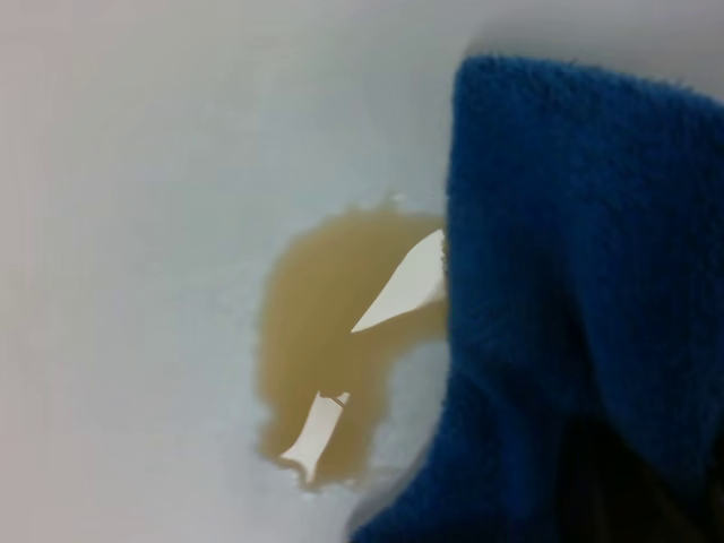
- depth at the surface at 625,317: 11.5 cm
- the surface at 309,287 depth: 13.0 cm
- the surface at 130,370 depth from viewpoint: 13.6 cm
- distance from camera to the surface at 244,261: 13.0 cm
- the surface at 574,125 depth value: 11.7 cm
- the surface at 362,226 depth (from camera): 12.7 cm
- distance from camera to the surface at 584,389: 12.1 cm
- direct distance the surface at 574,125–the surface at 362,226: 4.0 cm
